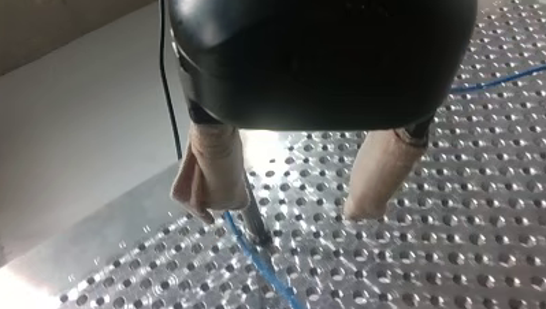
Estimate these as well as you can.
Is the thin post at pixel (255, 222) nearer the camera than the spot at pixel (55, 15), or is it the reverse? The thin post at pixel (255, 222), by the look of it.
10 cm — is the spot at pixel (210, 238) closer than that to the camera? nope
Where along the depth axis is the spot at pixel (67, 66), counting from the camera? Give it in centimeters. 202.9 cm from the camera.
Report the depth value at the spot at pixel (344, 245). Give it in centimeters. Looks like 27.1 cm.
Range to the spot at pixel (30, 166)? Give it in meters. Approximately 1.516 m.
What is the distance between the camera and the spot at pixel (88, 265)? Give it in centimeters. That's 29.8 cm.
